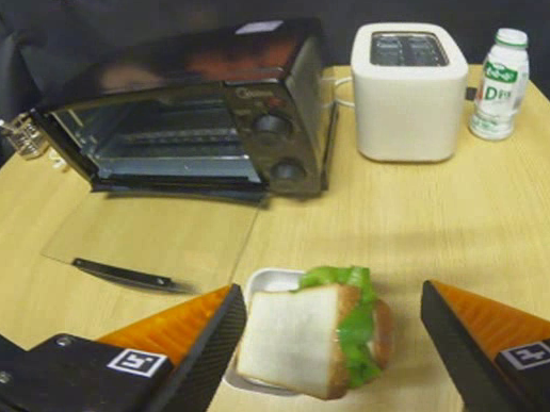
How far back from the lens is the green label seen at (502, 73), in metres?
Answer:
approximately 0.311 m
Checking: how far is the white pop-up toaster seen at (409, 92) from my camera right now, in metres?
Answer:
approximately 0.308 m
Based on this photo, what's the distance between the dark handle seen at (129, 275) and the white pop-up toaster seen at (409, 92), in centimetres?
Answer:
approximately 36.9 cm
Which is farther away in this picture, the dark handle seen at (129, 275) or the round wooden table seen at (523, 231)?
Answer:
the dark handle
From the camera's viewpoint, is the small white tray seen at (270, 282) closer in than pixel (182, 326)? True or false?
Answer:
false
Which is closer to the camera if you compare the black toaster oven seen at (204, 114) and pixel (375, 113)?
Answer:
pixel (375, 113)
